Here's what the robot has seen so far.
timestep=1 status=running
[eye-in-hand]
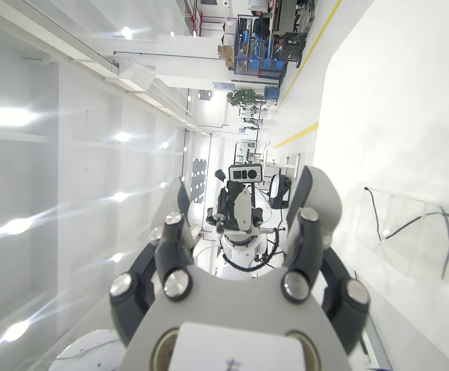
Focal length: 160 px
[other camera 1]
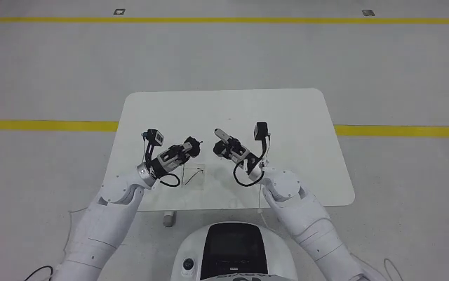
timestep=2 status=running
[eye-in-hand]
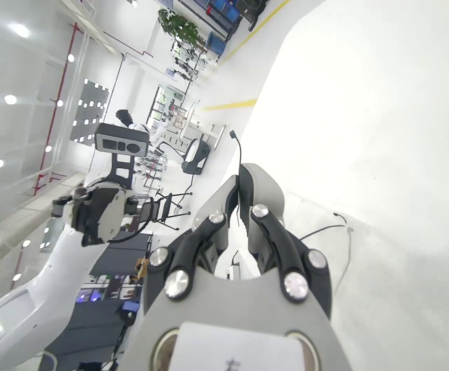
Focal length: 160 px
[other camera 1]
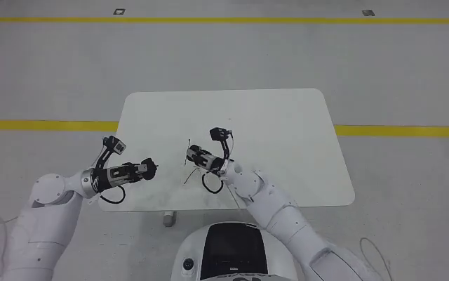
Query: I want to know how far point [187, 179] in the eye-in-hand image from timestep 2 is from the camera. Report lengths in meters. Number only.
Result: 3.53
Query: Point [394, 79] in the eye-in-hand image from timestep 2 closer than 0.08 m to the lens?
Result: no
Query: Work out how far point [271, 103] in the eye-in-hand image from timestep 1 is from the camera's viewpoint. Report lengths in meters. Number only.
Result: 5.68
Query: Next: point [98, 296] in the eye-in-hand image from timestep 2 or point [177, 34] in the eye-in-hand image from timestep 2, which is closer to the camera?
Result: point [98, 296] in the eye-in-hand image from timestep 2
